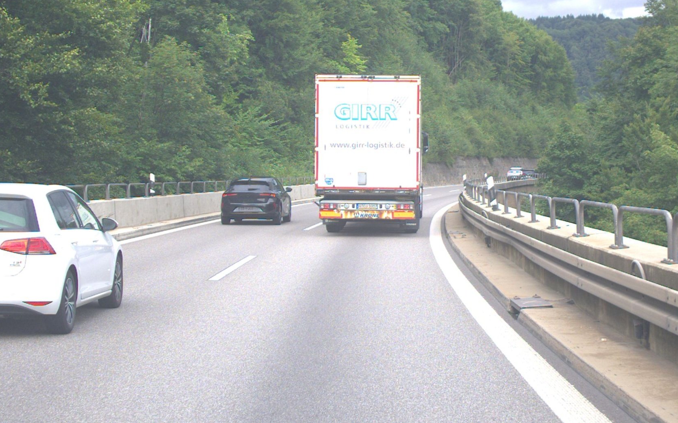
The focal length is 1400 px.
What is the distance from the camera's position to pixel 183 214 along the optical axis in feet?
138

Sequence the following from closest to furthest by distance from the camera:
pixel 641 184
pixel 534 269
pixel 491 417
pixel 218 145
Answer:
pixel 491 417, pixel 534 269, pixel 641 184, pixel 218 145

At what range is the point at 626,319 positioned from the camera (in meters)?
12.9

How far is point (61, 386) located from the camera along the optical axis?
993 cm

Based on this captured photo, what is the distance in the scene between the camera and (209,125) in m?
57.8

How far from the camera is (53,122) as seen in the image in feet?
125

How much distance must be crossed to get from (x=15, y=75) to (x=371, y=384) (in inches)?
1080

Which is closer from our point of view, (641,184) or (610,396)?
(610,396)

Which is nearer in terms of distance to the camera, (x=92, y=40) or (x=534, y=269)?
(x=534, y=269)

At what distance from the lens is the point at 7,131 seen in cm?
4063

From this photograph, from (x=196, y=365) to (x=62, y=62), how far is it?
2683 centimetres

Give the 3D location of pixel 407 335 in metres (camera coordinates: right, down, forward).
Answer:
(0.65, 1.18, 13.36)

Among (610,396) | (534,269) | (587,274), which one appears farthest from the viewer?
(534,269)

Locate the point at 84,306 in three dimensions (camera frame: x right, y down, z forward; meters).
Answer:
(-2.43, 0.90, 13.37)

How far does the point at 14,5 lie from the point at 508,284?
2382 cm

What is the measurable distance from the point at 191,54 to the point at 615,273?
1832 inches

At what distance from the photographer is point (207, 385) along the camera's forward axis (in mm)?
10067

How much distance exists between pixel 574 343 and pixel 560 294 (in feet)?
15.4

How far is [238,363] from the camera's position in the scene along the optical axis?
447 inches

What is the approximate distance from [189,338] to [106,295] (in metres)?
1.74

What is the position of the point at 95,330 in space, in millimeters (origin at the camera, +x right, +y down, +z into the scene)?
(-2362, 1154, 13568)

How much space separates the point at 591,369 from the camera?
10.8 meters

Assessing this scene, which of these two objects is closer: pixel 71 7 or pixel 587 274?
pixel 587 274
